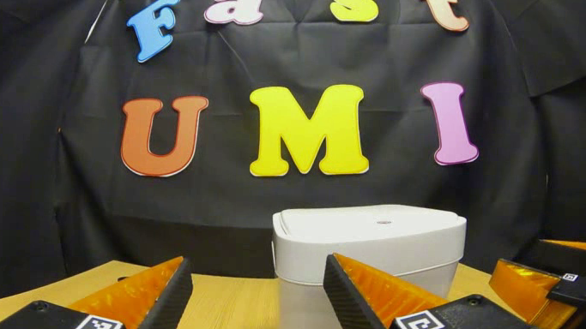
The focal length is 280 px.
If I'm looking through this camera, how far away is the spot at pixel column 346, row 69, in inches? 31.5 in
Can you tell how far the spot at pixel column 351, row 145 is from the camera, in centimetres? 76.7 cm
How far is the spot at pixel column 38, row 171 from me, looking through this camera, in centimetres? 60.3 cm
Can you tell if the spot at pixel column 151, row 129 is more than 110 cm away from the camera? nope
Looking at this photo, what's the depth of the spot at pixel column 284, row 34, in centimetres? 81.4 cm
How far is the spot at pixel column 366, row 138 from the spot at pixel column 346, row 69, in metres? 0.254 m
